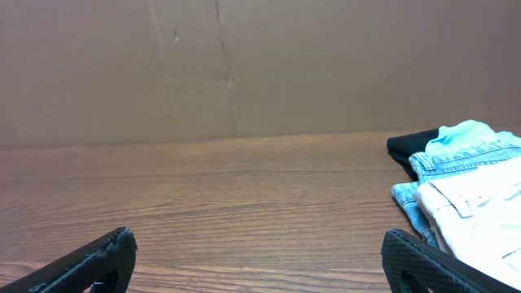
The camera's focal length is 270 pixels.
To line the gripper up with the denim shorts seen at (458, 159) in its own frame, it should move 27.8 centimetres right and 9.9 centimetres down.
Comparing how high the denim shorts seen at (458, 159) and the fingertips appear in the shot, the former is higher.
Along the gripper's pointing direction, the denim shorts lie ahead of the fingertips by 25.4 centimetres.
